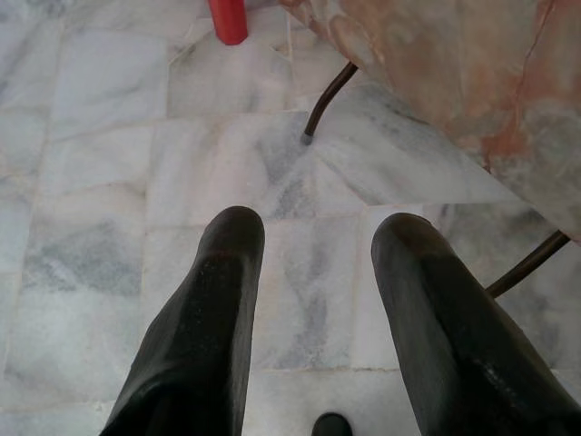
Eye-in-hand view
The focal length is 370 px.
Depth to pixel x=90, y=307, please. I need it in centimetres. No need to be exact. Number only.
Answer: 72
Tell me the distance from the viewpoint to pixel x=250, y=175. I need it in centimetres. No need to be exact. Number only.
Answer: 80
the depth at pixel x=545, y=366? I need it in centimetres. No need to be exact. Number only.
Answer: 6
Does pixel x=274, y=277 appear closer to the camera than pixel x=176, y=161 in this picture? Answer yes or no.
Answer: Yes.
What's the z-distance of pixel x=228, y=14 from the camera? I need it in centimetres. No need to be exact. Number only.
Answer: 87
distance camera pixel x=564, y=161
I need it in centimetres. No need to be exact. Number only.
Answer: 41
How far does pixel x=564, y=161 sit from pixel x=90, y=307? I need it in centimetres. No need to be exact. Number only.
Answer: 80
